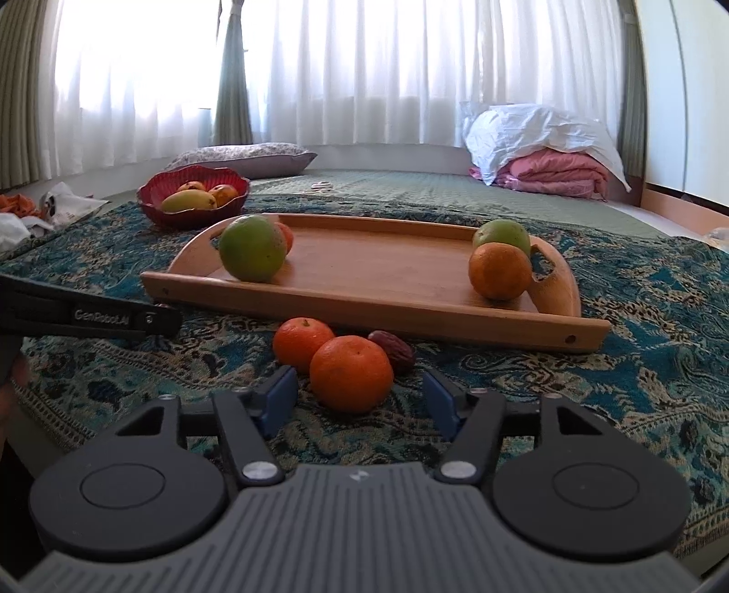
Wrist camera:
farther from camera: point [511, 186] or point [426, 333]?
Point [511, 186]
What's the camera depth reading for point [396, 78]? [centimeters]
150.0 centimeters
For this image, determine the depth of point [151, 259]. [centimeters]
37.0 centimeters
